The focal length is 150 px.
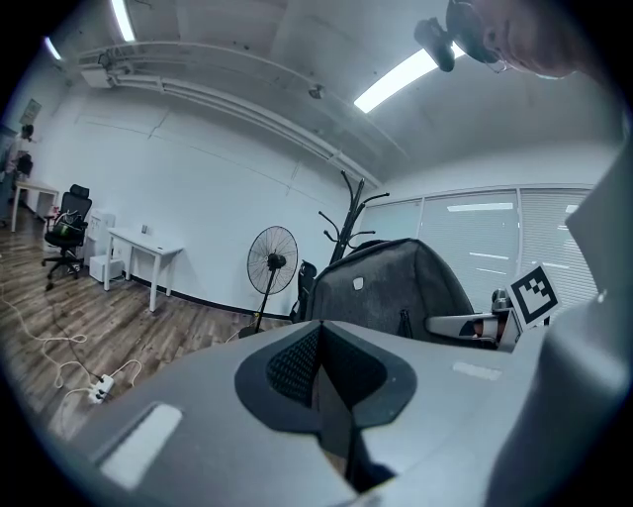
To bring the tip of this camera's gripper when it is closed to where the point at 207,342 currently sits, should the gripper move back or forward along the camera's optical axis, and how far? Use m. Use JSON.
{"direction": "forward", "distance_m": 1.092}

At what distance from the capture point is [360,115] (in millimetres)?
1360

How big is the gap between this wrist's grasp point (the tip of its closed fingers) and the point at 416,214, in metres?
2.068

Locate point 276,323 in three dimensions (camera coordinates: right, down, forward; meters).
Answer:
(-0.664, 1.150, 2.224)

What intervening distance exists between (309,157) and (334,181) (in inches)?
24.23

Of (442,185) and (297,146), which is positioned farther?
(297,146)

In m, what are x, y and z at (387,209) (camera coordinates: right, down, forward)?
(1.067, -0.655, 2.127)

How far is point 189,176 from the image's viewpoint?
4.996 feet

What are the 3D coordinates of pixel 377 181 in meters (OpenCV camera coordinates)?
(0.995, -1.176, 2.263)

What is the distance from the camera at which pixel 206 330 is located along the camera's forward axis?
1365 mm

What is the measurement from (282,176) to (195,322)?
7.622 feet

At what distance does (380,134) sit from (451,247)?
2.112 m

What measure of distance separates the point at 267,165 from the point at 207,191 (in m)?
0.943

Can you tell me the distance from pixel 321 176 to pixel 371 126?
1.206m

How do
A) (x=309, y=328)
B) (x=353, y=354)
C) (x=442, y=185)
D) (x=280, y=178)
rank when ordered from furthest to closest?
(x=280, y=178)
(x=442, y=185)
(x=309, y=328)
(x=353, y=354)

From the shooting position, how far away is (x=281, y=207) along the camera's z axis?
2.174m

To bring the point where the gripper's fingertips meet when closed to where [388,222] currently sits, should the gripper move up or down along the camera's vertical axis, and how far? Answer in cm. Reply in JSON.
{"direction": "up", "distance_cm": 48.9}

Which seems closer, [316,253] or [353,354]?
[353,354]

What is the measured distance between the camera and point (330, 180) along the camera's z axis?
250.4cm

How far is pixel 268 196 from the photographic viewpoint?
207.0 cm

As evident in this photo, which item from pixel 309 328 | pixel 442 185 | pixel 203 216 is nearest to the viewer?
pixel 309 328

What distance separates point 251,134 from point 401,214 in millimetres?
2502

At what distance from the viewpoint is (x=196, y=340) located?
45.13 inches

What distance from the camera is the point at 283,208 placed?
2.187 metres

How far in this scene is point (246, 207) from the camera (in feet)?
6.395

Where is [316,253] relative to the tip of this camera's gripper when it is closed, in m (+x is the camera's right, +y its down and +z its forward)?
(-0.020, -0.037, 2.381)

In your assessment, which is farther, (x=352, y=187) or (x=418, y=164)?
(x=352, y=187)
